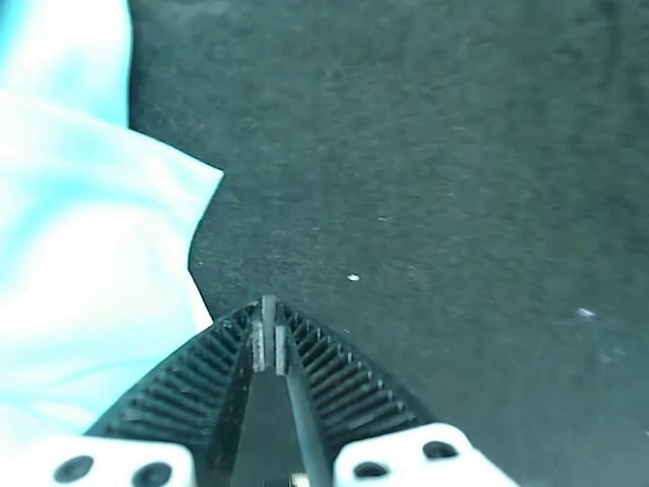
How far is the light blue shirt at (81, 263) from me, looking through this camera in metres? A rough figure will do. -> Around 0.15 metres.
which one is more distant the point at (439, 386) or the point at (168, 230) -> The point at (439, 386) sits farther back.
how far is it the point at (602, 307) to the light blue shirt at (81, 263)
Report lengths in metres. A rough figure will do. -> Straight line: 0.19 metres.
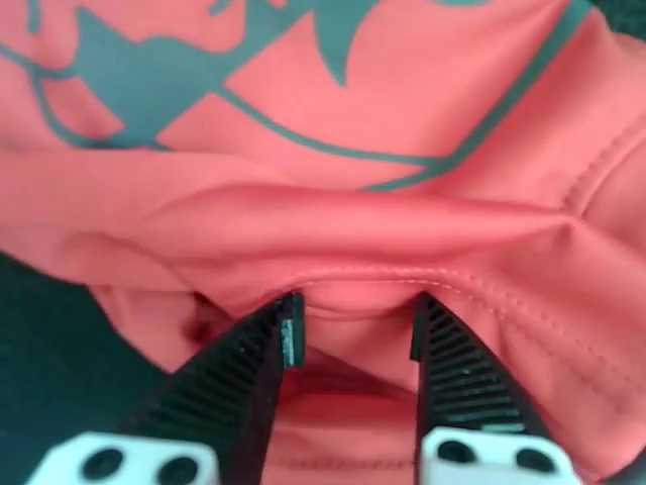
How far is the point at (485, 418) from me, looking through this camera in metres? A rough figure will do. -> Around 0.09 metres.
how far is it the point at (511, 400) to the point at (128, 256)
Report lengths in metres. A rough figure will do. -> Straight line: 0.10 metres.
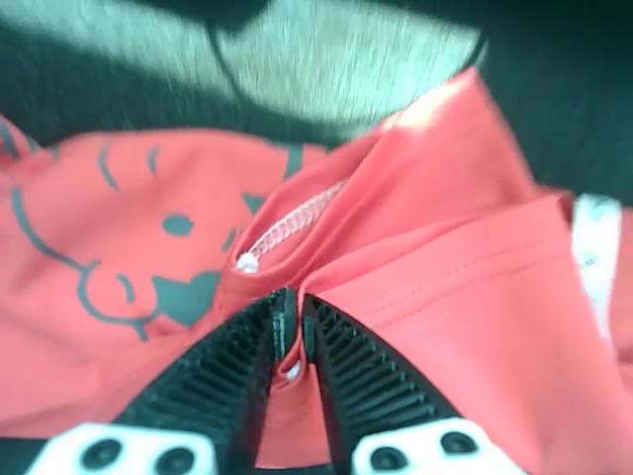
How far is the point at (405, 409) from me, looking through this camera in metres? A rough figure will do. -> Around 0.09 metres.
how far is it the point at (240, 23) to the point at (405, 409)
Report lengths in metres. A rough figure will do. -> Straight line: 0.14 metres.
